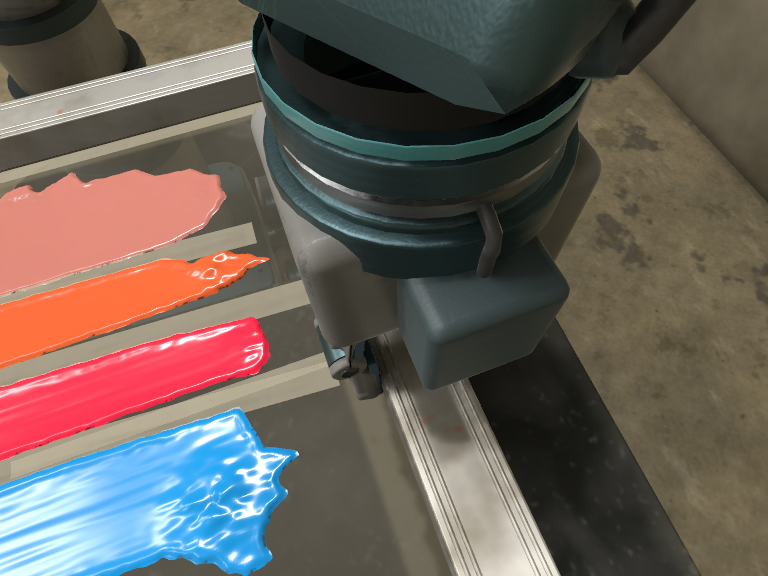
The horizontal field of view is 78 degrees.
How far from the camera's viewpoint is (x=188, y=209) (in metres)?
0.29

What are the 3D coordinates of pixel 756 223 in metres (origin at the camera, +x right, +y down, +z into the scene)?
(1.003, -0.174, 1.272)

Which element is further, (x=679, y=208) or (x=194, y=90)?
(x=679, y=208)

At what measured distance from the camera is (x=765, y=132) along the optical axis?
1253 mm

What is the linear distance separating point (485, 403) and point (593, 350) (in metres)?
0.94

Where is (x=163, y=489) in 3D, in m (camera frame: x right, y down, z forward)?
(-0.099, 0.090, 0.212)

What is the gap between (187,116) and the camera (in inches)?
12.83

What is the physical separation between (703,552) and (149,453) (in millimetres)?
1088

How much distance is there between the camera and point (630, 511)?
0.25 m

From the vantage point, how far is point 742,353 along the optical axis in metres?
1.10

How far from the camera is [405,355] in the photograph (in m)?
0.22

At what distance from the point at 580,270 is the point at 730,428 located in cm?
46.8

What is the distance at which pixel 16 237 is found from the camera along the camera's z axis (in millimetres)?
283

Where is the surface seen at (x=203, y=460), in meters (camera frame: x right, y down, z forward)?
(-0.083, 0.079, 0.216)

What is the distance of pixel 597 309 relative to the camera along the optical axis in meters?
1.16

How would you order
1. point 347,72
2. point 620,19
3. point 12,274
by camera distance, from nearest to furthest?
point 620,19 < point 347,72 < point 12,274

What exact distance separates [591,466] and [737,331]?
112.8 centimetres

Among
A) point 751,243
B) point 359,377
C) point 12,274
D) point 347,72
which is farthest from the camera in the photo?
point 751,243

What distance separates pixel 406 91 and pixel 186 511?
19.4cm

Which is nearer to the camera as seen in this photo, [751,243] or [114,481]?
[114,481]

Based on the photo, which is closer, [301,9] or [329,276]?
[301,9]

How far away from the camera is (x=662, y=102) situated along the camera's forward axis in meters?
1.51

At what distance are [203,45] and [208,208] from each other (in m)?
1.76
